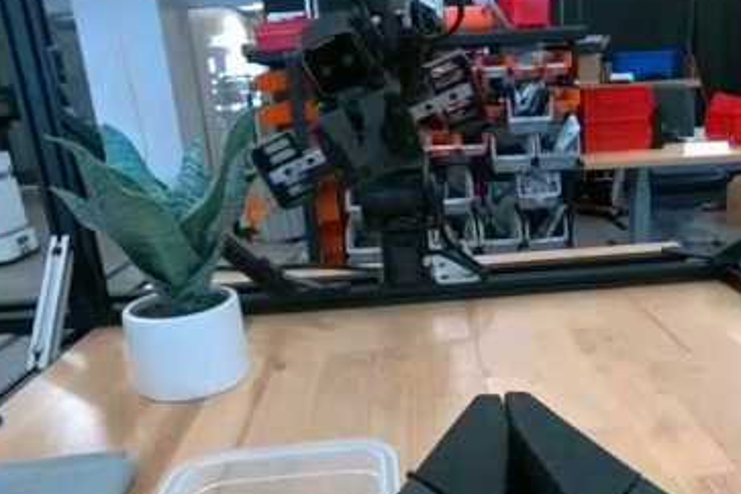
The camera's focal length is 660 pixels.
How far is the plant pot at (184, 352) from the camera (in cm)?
52.9
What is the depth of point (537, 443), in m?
0.084
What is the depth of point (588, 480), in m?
0.073
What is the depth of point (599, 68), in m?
2.389
